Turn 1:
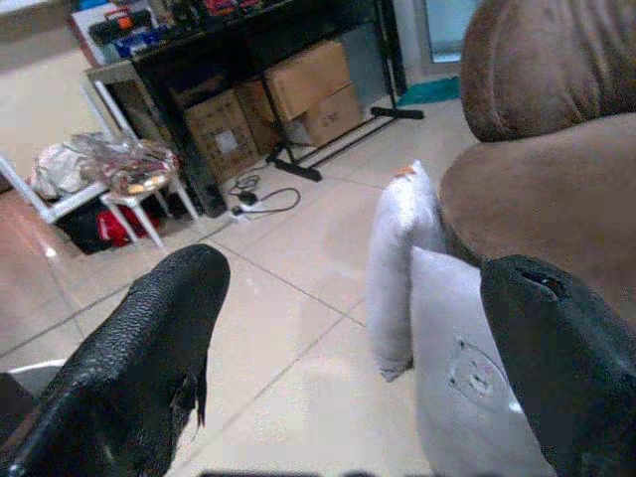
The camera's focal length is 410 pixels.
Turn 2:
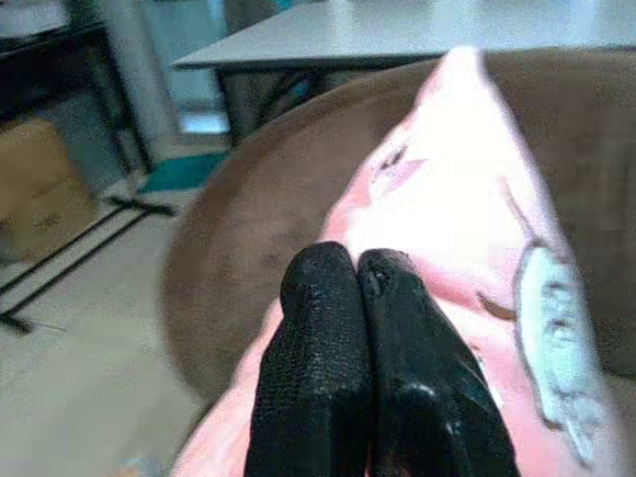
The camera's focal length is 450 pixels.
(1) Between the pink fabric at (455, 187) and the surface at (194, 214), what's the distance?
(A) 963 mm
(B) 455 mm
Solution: (B)
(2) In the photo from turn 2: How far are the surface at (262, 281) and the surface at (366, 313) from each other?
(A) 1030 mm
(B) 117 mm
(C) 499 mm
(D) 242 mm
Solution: (C)
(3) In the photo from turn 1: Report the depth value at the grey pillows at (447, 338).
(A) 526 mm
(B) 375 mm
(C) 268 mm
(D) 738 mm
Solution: (A)
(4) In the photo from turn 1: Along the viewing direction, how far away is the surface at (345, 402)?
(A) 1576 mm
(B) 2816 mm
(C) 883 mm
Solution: (C)
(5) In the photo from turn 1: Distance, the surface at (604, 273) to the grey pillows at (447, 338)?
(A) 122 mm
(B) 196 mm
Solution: (B)
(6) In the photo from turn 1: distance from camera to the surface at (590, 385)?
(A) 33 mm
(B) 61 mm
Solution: (B)
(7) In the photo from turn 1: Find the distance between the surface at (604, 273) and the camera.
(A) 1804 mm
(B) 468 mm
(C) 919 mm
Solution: (B)
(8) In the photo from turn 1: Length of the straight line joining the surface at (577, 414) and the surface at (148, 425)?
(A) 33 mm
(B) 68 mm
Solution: (B)
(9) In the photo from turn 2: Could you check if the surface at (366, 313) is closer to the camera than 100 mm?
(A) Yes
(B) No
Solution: (A)
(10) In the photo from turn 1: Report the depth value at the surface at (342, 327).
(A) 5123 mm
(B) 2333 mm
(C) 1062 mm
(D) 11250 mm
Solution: (C)
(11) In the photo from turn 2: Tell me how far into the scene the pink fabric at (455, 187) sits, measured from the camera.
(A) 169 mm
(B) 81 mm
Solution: (A)
